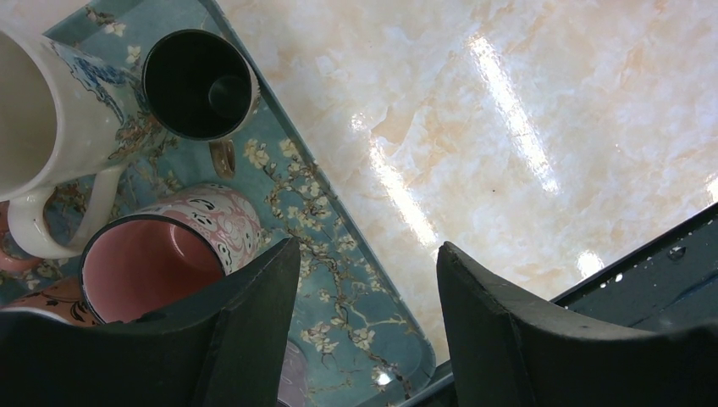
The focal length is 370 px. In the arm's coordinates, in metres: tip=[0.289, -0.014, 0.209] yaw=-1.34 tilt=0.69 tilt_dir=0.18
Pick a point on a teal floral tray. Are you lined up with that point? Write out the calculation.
Teal floral tray: pixel (357, 335)
Going straight down, the gripper lands at: (356, 186)
Error right in the picture ≈ 0.002 m
Error up in the picture ≈ -0.153 m
Picture right, in the arm's axes = (cos(yaw), sin(yaw)) = (cos(-1.34), sin(-1.34)) = (0.229, -0.973)
Picture up, in the arm's axes = (-sin(yaw), cos(yaw)) = (0.973, 0.229)
Move = error right × picture right + error up × picture up = 0.002 × (0.229, -0.973) + (-0.153) × (0.973, 0.229) = (-0.148, -0.037) m
Target = tip + move = (0.289, -0.014) + (-0.148, -0.037) = (0.141, -0.051) m
Length of the move = √((-0.148)² + (-0.037)²) = 0.153 m
Lined up (within 0.02 m)? 0.153 ≥ 0.02, so no
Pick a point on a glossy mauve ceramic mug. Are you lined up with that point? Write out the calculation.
Glossy mauve ceramic mug: pixel (170, 248)
Going straight down, the gripper lands at: (356, 186)
Error right in the picture ≈ -0.164 m
Error up in the picture ≈ -0.052 m
Picture right, in the arm's axes = (cos(yaw), sin(yaw)) = (cos(-1.34), sin(-1.34)) = (0.229, -0.973)
Picture up, in the arm's axes = (-sin(yaw), cos(yaw)) = (0.973, 0.229)
Move = error right × picture right + error up × picture up = -0.164 × (0.229, -0.973) + (-0.052) × (0.973, 0.229) = (-0.088, 0.148) m
Target = tip + move = (0.289, -0.014) + (-0.088, 0.148) = (0.201, 0.134) m
Length of the move = √((-0.088)² + 0.148²) = 0.172 m
Lined up (within 0.02 m)? 0.172 ≥ 0.02, so no
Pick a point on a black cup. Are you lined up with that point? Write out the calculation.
Black cup: pixel (198, 75)
Going straight down, the gripper lands at: (356, 186)
Error right in the picture ≈ -0.119 m
Error up in the picture ≈ 0.090 m
Picture right, in the arm's axes = (cos(yaw), sin(yaw)) = (cos(-1.34), sin(-1.34)) = (0.229, -0.973)
Picture up, in the arm's axes = (-sin(yaw), cos(yaw)) = (0.973, 0.229)
Move = error right × picture right + error up × picture up = -0.119 × (0.229, -0.973) + 0.090 × (0.973, 0.229) = (0.060, 0.136) m
Target = tip + move = (0.289, -0.014) + (0.060, 0.136) = (0.349, 0.122) m
Length of the move = √(0.060² + 0.136²) = 0.149 m
Lined up (within 0.02 m)? 0.149 ≥ 0.02, so no
